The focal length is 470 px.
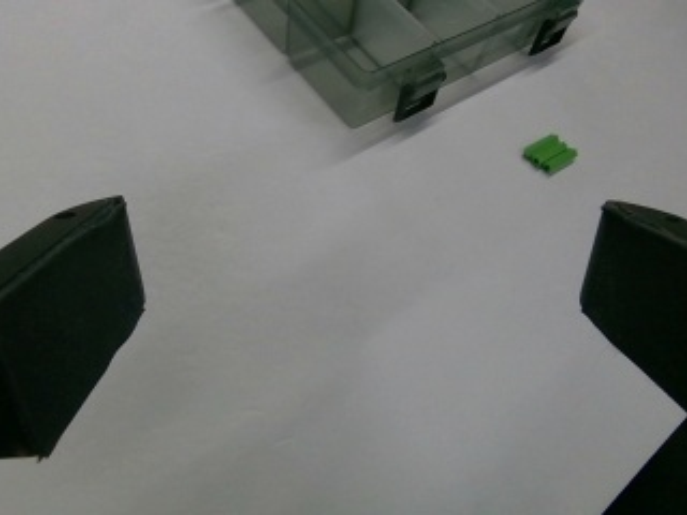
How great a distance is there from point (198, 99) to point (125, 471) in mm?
180

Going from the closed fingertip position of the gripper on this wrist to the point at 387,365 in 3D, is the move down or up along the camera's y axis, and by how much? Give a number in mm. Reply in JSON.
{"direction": "down", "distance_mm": 50}

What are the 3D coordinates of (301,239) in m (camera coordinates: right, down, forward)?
(-0.019, -0.008, 0.217)

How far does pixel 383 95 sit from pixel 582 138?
130 millimetres

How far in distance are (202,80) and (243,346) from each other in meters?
0.15

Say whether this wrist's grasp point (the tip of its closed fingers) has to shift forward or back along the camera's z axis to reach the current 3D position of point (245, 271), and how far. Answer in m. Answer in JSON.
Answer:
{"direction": "forward", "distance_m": 0.097}

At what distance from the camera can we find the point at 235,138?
23.8cm

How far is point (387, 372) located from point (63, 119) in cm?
19.7

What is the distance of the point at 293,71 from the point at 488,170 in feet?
0.41

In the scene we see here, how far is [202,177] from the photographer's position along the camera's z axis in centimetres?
22.3

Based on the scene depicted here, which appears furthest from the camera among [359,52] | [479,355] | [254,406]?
[359,52]

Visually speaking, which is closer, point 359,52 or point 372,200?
point 372,200

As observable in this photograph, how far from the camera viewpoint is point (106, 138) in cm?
22.4

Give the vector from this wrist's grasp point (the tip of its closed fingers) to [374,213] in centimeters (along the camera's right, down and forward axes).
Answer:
(1.3, -1.7, 12.2)

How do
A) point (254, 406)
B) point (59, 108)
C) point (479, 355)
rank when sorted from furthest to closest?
point (59, 108)
point (479, 355)
point (254, 406)

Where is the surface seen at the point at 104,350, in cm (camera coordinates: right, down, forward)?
(-4.1, 1.6, 7.9)

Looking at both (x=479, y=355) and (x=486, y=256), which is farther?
(x=486, y=256)

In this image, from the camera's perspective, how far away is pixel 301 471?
0.17 metres

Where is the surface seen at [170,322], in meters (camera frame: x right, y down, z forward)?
(-0.071, 0.027, 0.189)

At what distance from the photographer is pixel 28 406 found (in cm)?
6.2

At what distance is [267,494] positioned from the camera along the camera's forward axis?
0.545ft

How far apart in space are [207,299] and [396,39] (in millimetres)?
174

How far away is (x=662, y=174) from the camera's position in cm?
27.6

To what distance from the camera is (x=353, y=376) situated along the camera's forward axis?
19.1 centimetres

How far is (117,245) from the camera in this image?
0.08m

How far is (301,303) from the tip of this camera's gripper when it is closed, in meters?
0.10
